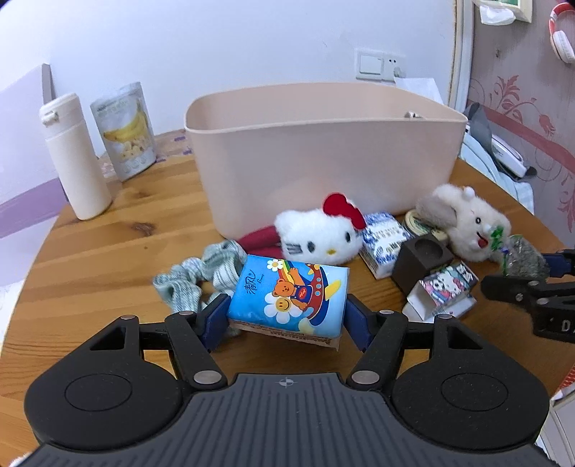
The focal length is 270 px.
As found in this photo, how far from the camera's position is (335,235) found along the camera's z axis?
20.2 cm

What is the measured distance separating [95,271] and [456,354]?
1.014 feet

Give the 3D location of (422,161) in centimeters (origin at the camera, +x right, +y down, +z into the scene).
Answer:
(13.1, -7.1, 22.7)

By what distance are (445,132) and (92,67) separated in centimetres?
69.6

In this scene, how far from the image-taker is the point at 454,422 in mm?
38

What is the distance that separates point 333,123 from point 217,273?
133 mm

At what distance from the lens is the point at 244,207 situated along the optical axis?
21.9 cm

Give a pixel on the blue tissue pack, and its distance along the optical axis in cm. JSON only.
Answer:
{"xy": [288, 298], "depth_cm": 13.3}

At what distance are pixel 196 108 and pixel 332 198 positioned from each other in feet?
0.66

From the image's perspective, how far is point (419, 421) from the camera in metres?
0.04

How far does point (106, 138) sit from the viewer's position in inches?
13.30

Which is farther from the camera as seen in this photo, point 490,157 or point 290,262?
point 490,157

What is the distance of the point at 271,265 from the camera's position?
0.14 metres

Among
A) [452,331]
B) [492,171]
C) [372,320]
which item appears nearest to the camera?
[452,331]

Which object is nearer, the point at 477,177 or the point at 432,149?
the point at 432,149

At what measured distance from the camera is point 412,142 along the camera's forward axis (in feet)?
0.68

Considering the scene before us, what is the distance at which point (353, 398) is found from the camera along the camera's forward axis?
0.05 m

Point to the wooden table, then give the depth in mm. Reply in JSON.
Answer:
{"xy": [108, 252], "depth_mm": 256}

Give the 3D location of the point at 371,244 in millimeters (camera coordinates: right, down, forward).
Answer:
(72, 8, 220)
